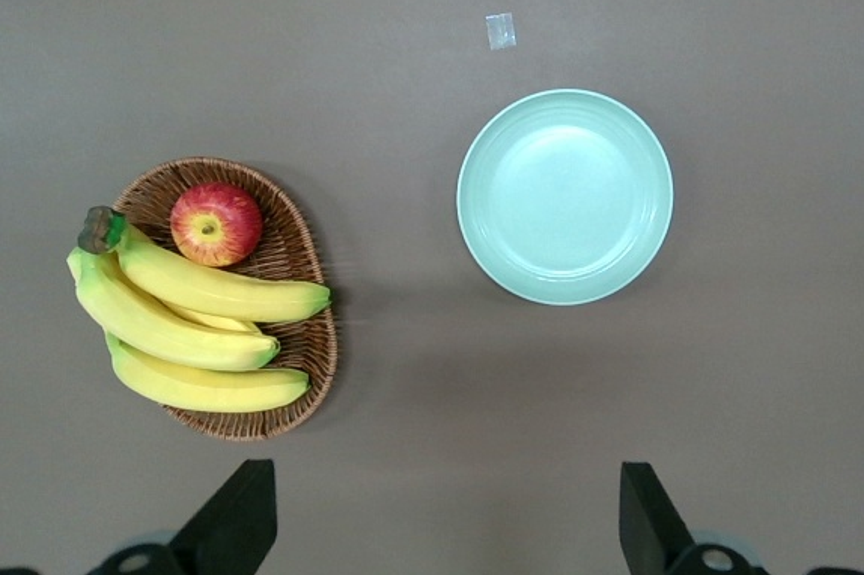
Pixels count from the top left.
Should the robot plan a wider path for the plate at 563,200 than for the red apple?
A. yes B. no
A
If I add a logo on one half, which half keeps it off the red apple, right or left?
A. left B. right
B
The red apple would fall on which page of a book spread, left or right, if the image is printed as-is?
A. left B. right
A
